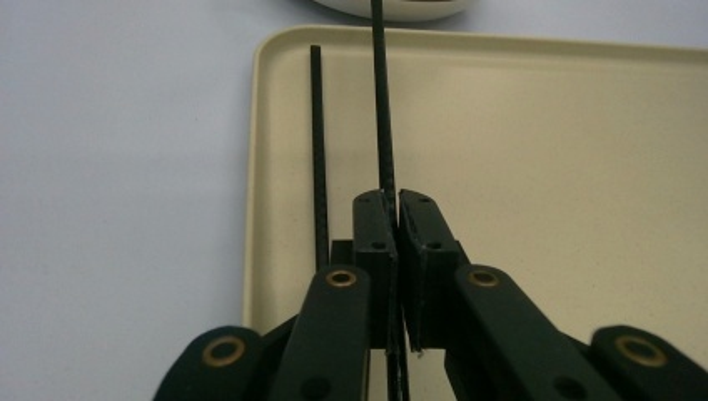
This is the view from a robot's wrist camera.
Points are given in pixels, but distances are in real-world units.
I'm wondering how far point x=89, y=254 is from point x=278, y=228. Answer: about 6.7 centimetres
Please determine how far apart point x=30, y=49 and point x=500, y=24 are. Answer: about 29.6 centimetres
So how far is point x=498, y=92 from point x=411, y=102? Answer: about 5.8 centimetres
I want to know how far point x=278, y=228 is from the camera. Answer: about 14.4 centimetres
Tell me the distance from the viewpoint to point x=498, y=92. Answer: about 21.7 centimetres
